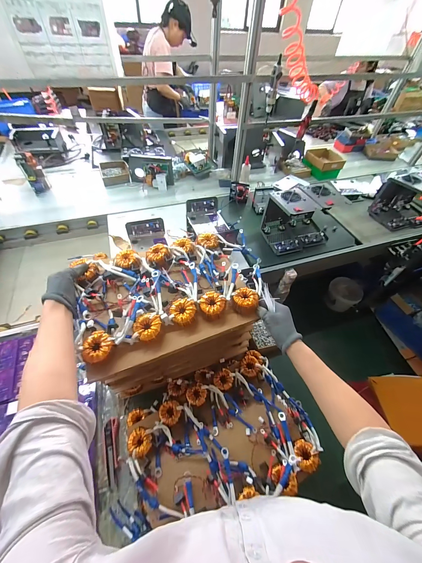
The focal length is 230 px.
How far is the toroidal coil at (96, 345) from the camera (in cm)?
44.3
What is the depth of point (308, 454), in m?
0.531
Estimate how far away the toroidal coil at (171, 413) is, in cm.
60.1
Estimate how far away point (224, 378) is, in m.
0.640
